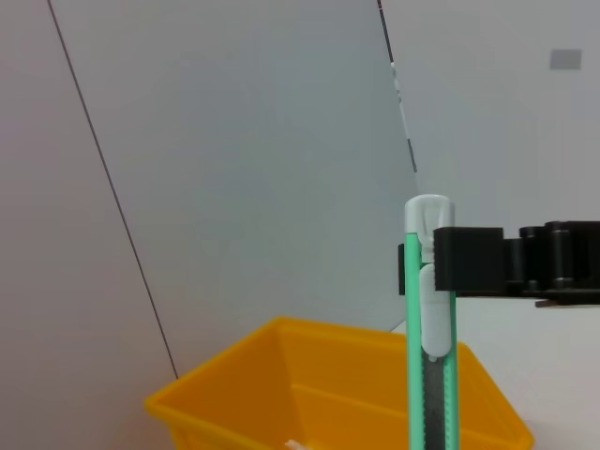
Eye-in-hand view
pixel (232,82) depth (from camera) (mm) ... 550
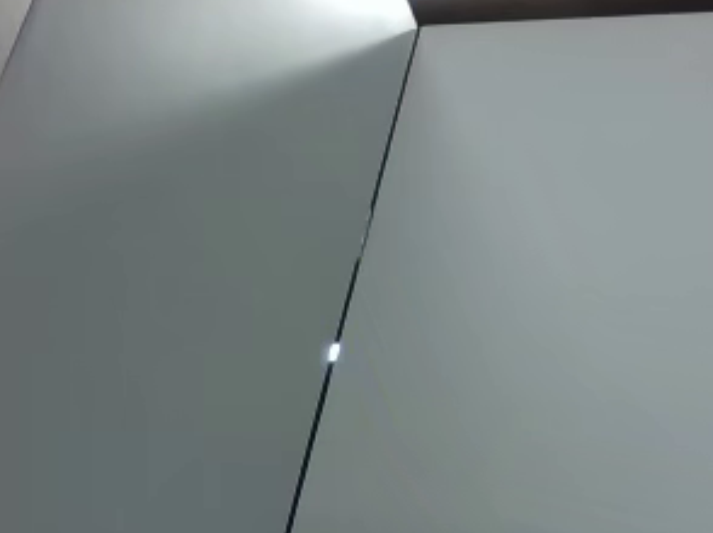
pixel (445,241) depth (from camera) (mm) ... 1108
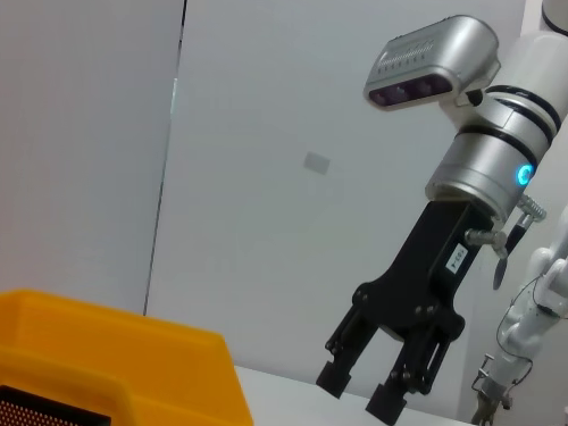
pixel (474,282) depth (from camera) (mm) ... 810
